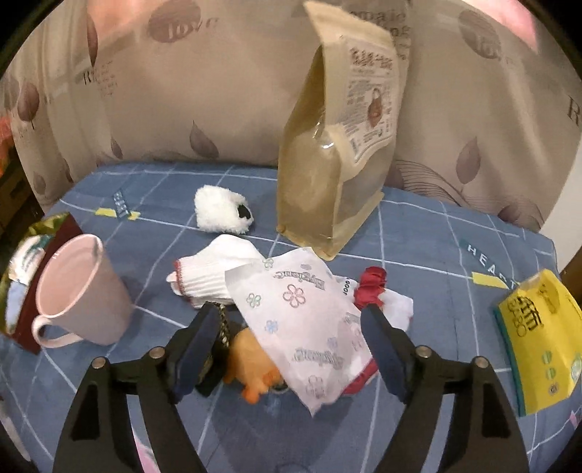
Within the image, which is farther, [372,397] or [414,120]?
[414,120]

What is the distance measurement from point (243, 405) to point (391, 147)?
329 mm

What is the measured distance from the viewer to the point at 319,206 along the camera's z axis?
20.0 cm

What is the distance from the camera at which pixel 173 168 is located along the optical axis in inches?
14.91

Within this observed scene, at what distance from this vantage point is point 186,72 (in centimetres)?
25.5

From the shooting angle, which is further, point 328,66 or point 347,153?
point 347,153

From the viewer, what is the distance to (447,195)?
0.325m

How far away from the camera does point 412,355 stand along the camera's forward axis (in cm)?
6.8

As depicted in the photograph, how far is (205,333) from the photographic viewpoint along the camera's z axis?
8.4 centimetres

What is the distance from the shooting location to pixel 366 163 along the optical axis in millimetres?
203

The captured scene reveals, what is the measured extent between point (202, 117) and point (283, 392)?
0.407m

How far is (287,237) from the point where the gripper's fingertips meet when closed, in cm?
14.0

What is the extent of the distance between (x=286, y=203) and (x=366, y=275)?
0.354 feet

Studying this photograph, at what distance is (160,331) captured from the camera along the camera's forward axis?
0.175 meters

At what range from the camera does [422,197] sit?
325mm

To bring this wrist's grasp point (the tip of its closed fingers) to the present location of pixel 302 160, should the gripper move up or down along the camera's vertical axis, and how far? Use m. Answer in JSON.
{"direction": "up", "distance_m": 0.111}

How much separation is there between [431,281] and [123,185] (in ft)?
1.808

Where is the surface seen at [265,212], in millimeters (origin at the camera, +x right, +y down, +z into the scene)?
(-33, -45, 291)

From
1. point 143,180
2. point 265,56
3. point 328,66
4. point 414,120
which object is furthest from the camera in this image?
point 143,180

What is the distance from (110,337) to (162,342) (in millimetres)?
60

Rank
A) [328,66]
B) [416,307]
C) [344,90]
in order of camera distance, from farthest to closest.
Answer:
[416,307]
[344,90]
[328,66]

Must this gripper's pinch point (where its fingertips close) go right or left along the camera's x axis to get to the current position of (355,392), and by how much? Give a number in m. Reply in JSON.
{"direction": "right", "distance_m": 0.048}

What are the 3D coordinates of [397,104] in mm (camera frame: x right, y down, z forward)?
(138, -184, 221)

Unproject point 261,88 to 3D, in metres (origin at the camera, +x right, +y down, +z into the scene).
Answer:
(-0.043, -0.237, 0.272)

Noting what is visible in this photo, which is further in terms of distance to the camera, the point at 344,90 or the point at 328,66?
the point at 344,90

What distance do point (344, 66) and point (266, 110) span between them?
0.707ft

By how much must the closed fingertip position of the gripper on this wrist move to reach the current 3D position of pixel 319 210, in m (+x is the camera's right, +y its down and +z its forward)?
(0.026, -0.070, 0.074)
